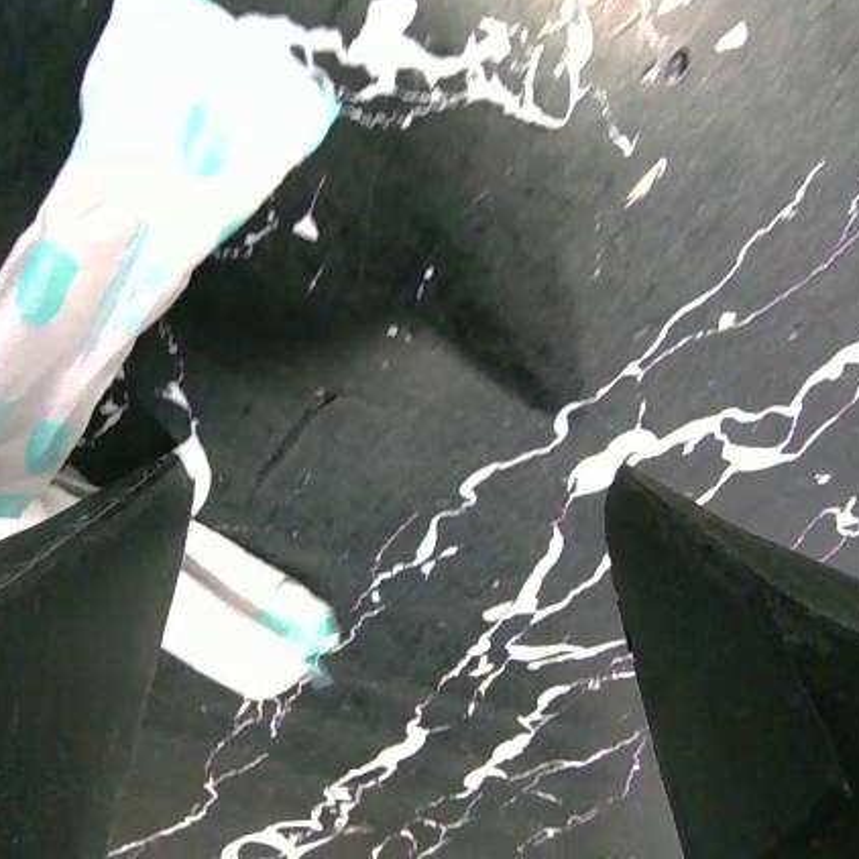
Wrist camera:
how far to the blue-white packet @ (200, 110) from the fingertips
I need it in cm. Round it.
7
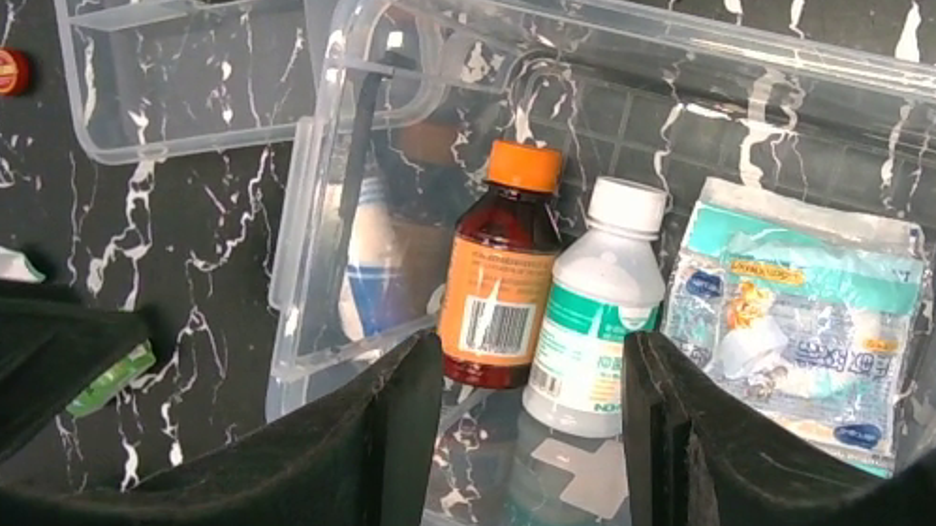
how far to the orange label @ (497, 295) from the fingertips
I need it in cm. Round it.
14
